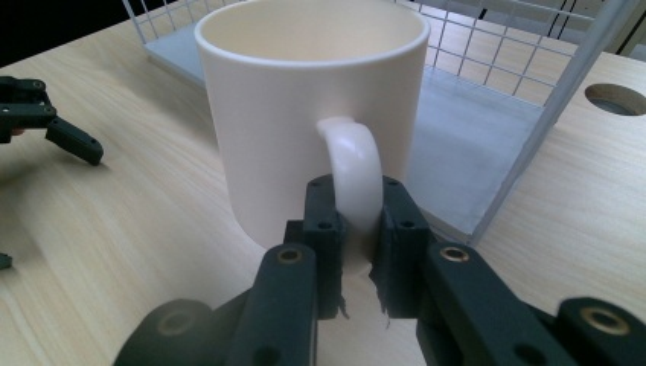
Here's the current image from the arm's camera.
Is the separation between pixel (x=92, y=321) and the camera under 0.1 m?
no
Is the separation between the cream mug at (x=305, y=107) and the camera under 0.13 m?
yes
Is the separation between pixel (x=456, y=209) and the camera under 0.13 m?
no
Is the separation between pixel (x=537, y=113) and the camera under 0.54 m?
yes
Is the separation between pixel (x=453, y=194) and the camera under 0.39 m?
yes
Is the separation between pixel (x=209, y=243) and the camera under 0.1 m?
no
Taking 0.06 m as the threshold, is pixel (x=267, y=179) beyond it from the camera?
yes
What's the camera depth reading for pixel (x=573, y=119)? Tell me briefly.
Close to 0.283 m.
